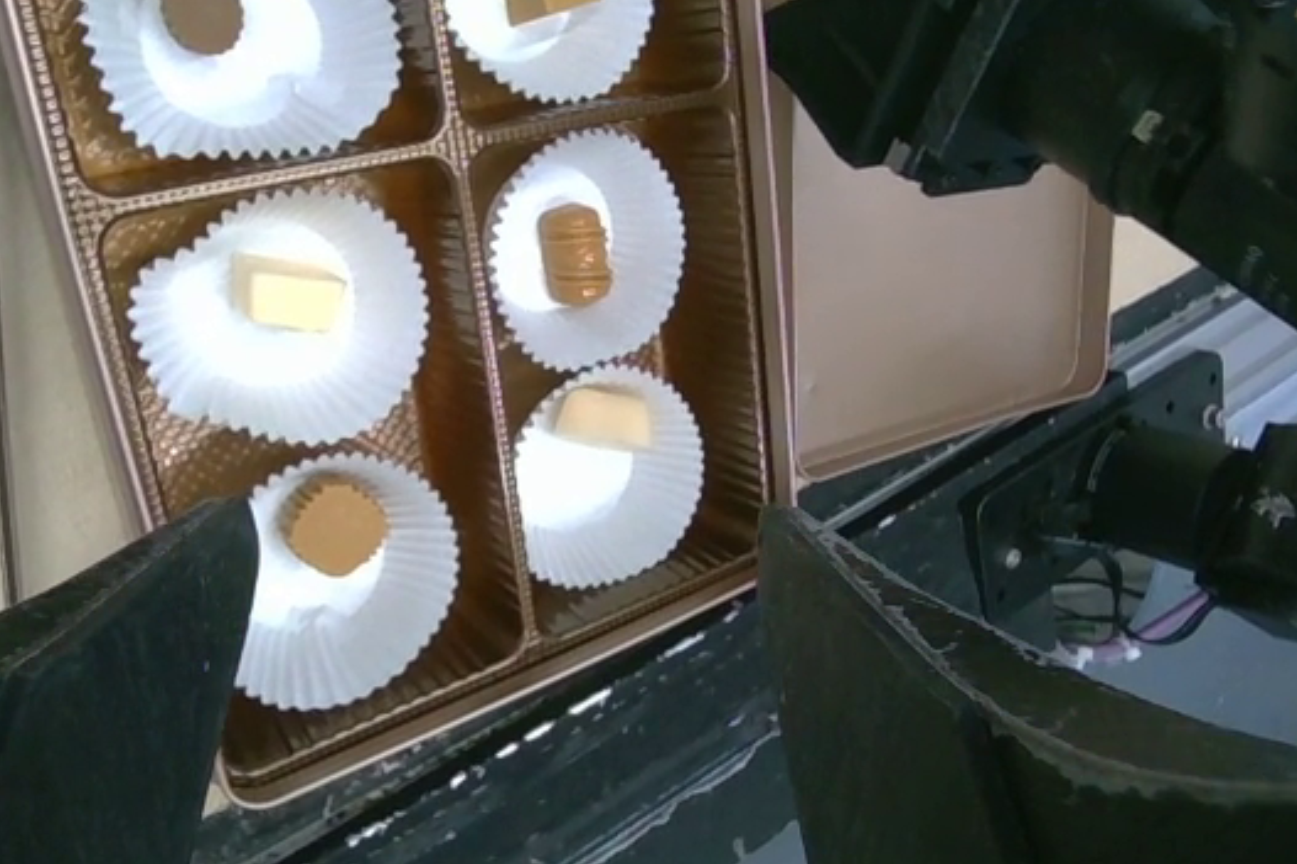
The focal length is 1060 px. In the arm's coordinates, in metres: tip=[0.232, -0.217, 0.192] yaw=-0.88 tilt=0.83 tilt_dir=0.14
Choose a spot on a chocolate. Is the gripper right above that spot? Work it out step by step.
Chocolate: pixel (574, 232)
Spot straight below the gripper: (224, 353)
Gap right in the picture ~ 0.113 m
Gap up in the picture ~ 0.031 m
Picture right, in the arm's axes = (cos(yaw), sin(yaw)) = (cos(-0.88), sin(-0.88)) = (0.637, -0.771)
Picture up, in the arm's axes = (-sin(yaw), cos(yaw)) = (0.771, 0.637)
Move = gap right * picture right + gap up * picture up = 0.113 * (0.637, -0.771) + 0.031 * (0.771, 0.637) = (0.096, -0.067) m
Target = tip + move = (0.232, -0.217) + (0.096, -0.067) = (0.328, -0.284) m
Distance to move = sqrt(0.096**2 + (-0.067)**2) = 0.117 m
Lined up (within 0.02 m)? 0.117 >= 0.02, so no
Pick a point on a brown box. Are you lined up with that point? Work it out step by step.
Brown box: pixel (835, 360)
Spot straight below the gripper: (224, 353)
Gap right in the picture ~ 0.250 m
Gap up in the picture ~ -0.025 m
Picture right, in the arm's axes = (cos(yaw), sin(yaw)) = (cos(-0.88), sin(-0.88)) = (0.637, -0.771)
Picture up, in the arm's axes = (-sin(yaw), cos(yaw)) = (0.771, 0.637)
Move = gap right * picture right + gap up * picture up = 0.250 * (0.637, -0.771) + (-0.025) * (0.771, 0.637) = (0.140, -0.209) m
Target = tip + move = (0.232, -0.217) + (0.140, -0.209) = (0.372, -0.426) m
Distance to move = sqrt(0.140**2 + (-0.209)**2) = 0.252 m
Lined up (within 0.02 m)? 0.252 >= 0.02, so no
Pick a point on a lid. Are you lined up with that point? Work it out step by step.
Lid: pixel (936, 294)
Spot straight below the gripper: (224, 353)
Gap right in the picture ~ 0.308 m
Gap up in the picture ~ 0.000 m
Picture right, in the arm's axes = (cos(yaw), sin(yaw)) = (cos(-0.88), sin(-0.88)) = (0.637, -0.771)
Picture up, in the arm's axes = (-sin(yaw), cos(yaw)) = (0.771, 0.637)
Move = gap right * picture right + gap up * picture up = 0.308 * (0.637, -0.771) + 0.000 * (0.771, 0.637) = (0.196, -0.237) m
Target = tip + move = (0.232, -0.217) + (0.196, -0.237) = (0.428, -0.454) m
Distance to move = sqrt(0.196**2 + (-0.237)**2) = 0.308 m
Lined up (within 0.02 m)? 0.308 >= 0.02, so no
